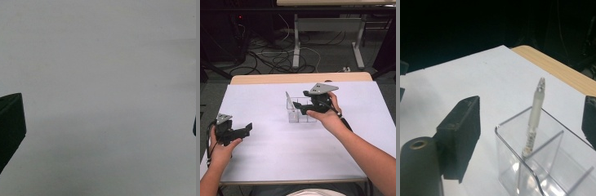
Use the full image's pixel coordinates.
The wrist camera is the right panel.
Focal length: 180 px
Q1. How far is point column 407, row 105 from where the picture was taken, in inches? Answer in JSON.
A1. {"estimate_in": 14.4}

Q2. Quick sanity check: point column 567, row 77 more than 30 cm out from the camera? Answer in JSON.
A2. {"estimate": true}

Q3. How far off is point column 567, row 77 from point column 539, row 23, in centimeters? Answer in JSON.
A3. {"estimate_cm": 131.9}

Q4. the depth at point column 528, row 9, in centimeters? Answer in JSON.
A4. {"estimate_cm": 140.1}

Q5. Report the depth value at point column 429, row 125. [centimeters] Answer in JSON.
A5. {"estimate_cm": 32.6}

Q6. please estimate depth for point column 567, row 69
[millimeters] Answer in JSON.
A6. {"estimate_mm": 483}

